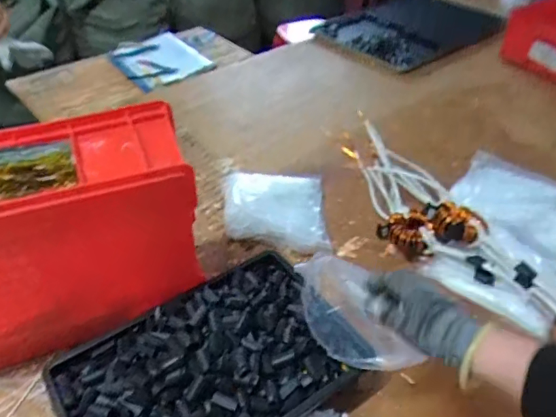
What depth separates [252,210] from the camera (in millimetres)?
827

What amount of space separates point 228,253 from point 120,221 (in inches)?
11.18

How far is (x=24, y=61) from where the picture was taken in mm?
1256

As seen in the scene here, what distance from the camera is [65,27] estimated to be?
87.88 inches

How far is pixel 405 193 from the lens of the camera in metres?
0.920

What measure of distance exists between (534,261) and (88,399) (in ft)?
2.261

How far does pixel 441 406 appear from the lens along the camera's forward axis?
656 mm

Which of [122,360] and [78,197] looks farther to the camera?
[122,360]

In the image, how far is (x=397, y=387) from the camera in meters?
0.675

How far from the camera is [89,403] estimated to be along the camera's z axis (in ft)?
1.897

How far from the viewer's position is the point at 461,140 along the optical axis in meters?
1.202

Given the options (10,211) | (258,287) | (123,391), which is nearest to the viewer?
(10,211)

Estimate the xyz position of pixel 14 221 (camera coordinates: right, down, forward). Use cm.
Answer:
(-28.3, 1.4, 51.6)

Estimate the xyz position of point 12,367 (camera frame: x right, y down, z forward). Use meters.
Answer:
(-0.369, 0.222, 0.672)

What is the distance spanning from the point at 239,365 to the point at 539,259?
0.527 m

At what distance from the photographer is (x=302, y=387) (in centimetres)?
59.9

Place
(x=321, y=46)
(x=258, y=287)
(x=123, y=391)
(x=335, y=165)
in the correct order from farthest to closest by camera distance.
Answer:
(x=321, y=46)
(x=335, y=165)
(x=258, y=287)
(x=123, y=391)

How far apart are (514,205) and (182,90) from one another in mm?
818

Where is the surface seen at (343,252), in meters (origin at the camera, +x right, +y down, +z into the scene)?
(0.117, 0.079, 0.865)

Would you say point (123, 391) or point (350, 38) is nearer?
point (123, 391)

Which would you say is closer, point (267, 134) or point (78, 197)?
point (78, 197)

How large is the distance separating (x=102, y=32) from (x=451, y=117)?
1.716 meters

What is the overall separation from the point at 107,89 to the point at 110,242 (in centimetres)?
86.7
